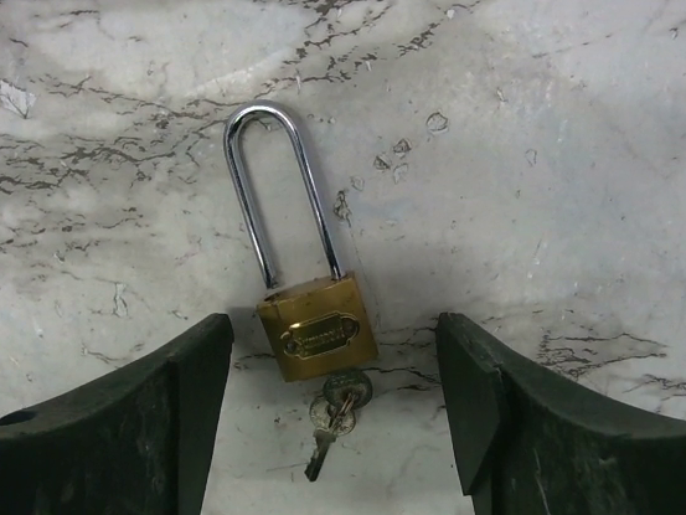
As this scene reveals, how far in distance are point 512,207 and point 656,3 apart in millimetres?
64

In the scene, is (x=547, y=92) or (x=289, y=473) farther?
(x=289, y=473)

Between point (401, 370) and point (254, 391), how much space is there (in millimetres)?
48

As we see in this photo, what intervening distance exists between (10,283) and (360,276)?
111 mm

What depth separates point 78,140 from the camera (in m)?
0.14

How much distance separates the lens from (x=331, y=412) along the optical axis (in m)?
0.16

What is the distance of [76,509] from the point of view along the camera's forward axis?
6.5cm

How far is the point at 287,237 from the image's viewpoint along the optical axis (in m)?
0.15

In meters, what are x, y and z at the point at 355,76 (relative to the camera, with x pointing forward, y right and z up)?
(0.135, 0.003, 0.050)

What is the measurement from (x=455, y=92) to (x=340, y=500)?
0.14 meters

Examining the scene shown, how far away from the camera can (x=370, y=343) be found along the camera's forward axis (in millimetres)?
143

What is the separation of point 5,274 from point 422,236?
131 millimetres

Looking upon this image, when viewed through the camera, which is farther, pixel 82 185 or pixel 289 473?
pixel 289 473

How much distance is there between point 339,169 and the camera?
0.14 m

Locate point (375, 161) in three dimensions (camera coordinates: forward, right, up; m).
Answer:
(0.140, 0.009, 0.027)

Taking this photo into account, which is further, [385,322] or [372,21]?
[385,322]

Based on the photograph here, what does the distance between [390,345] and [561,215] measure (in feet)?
0.21

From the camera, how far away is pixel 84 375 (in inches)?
6.40

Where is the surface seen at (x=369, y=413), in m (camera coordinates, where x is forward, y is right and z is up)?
(0.160, 0.009, -0.052)

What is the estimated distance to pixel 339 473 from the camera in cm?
16.6

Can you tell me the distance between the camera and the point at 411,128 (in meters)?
0.14
